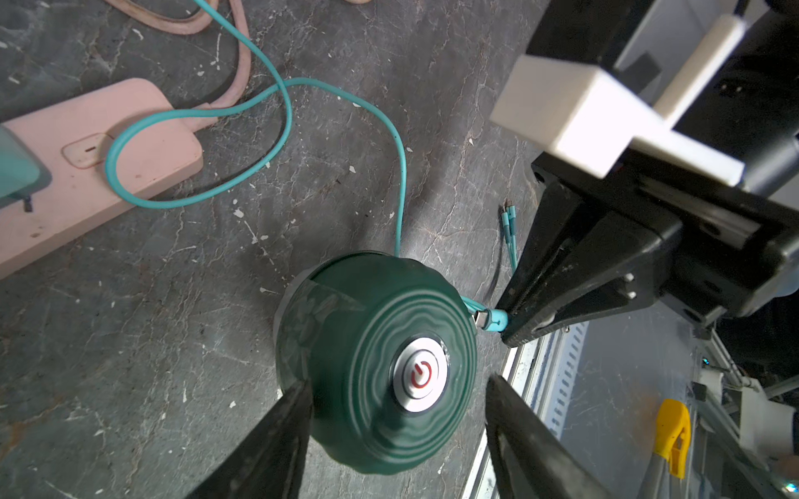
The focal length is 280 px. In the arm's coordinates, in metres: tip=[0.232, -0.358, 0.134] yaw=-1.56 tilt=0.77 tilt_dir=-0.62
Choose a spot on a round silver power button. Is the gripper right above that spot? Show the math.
Round silver power button: pixel (419, 373)
Spot straight below the gripper: (393, 392)
Error right in the image: about 0.011 m
Error up in the image: about 0.005 m
Image right, in the arm's axes = (cos(yaw), sin(yaw)) = (cos(-1.56), sin(-1.56)) = (0.011, -1.000)
Image up, in the arm's axes = (-sin(yaw), cos(yaw)) = (1.000, 0.011)
Move = error right * image right + error up * image up = 0.011 * (0.011, -1.000) + 0.005 * (1.000, 0.011) = (0.005, -0.011) m
Target = tip + move = (0.232, -0.358) + (0.005, -0.011) = (0.237, -0.369) m
Distance to move = sqrt(0.005^2 + (-0.011)^2) = 0.012 m
Lined up (within 0.02 m)? 0.012 < 0.02, so yes
